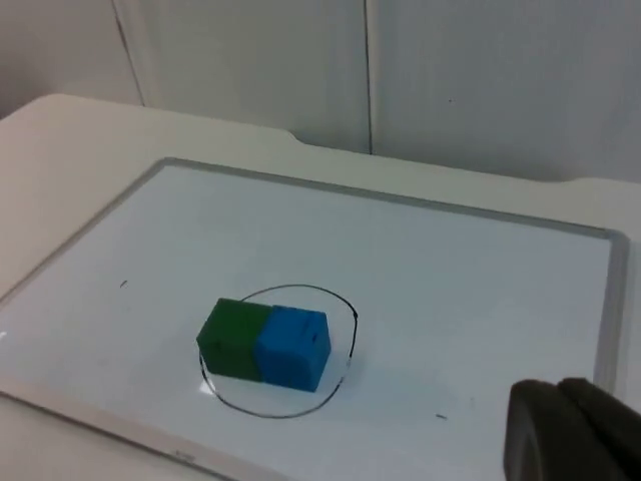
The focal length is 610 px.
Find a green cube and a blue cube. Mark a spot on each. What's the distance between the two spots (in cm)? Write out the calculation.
Green cube: at (225, 340), depth ≈ 49.5 cm
Blue cube: at (292, 348), depth ≈ 48.2 cm
Difference in the image plane ≈ 5.5 cm
Depth difference = 49.5 - 48.2 = 1.3 cm
Total distance = √(difference in the image plane² + depth difference²) = √(5.5² + 1.3²) = 5.7 cm
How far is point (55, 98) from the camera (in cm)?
102.5
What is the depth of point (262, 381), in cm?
51.6
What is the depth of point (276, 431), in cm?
48.5
